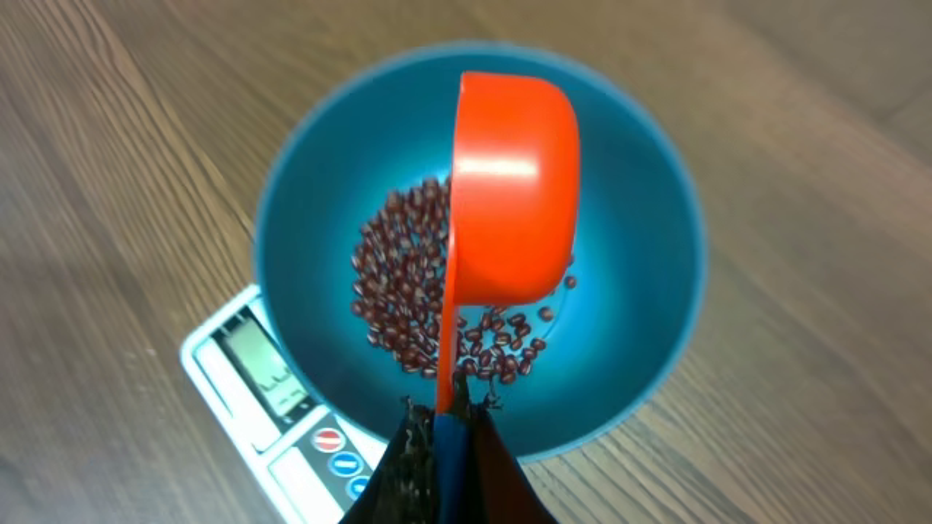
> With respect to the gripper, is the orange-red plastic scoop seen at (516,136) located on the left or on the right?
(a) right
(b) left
a
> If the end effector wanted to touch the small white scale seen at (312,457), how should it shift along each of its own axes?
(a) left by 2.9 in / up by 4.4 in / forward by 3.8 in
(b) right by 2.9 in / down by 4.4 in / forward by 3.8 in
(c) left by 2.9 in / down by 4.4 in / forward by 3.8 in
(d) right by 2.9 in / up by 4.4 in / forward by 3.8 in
c
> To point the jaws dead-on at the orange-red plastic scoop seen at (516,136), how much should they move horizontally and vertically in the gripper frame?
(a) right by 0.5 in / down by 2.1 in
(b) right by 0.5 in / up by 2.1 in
b
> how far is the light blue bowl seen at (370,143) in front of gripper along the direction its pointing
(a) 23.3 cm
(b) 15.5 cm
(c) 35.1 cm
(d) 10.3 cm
b
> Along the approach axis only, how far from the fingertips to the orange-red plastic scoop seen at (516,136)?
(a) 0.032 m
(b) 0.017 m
a
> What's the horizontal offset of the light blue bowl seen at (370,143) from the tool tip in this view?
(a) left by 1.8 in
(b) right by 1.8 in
a
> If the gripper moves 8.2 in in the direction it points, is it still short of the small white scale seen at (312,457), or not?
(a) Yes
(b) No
b
